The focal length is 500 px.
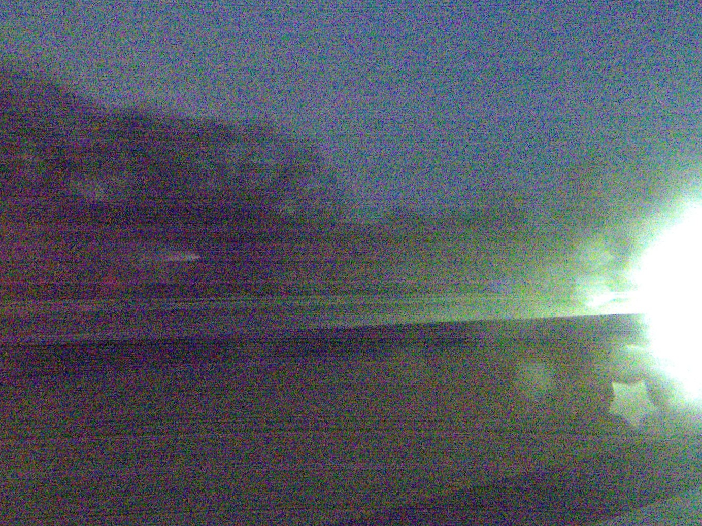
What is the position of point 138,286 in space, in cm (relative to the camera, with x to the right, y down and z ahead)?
(-1064, 115, 2551)

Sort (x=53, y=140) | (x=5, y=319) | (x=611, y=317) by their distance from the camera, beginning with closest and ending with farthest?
1. (x=611, y=317)
2. (x=5, y=319)
3. (x=53, y=140)

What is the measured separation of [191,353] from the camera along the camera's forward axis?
188 inches

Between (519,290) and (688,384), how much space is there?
31435mm

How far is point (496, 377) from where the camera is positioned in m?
3.95

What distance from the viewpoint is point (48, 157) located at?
33.1 meters

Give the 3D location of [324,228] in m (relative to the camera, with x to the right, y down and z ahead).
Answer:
(-1.61, -2.05, 30.64)

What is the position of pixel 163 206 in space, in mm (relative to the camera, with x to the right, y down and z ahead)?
(-9500, -2732, 25752)

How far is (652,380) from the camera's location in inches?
196

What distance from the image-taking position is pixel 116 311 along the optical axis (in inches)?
957

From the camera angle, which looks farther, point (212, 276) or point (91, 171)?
point (91, 171)

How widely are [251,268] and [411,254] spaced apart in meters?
11.0

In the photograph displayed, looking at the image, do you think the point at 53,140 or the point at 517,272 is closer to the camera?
the point at 53,140

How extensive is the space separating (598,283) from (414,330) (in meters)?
42.6

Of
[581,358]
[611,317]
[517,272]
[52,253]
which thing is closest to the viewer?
[581,358]

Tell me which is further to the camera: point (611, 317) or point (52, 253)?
point (52, 253)

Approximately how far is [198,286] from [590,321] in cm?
2259

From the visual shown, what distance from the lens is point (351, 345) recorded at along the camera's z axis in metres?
5.59

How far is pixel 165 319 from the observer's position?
68.8 feet

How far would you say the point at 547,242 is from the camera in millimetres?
39992

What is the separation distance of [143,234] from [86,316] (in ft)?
15.7

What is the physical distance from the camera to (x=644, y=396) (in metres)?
4.87

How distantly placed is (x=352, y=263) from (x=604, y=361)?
2695cm
